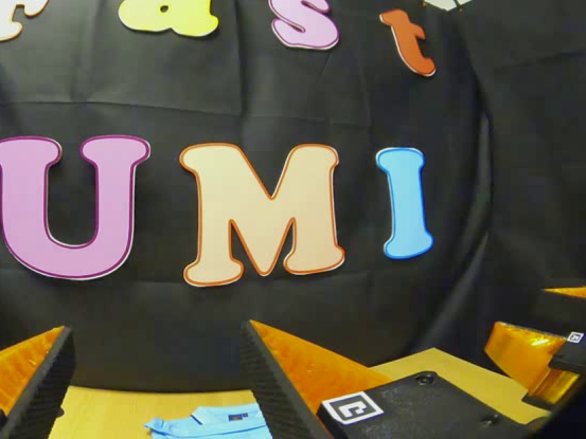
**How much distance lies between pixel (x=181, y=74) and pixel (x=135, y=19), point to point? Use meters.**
Straight line: 0.200 meters.

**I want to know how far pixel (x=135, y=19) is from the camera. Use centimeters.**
That's 56.1 centimeters.

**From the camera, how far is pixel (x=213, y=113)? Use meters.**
The depth is 0.616 meters.

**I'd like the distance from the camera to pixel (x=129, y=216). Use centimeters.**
Around 53.6 centimeters.

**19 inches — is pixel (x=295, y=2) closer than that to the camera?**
no

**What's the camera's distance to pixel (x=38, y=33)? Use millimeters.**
Maybe 467 millimeters.

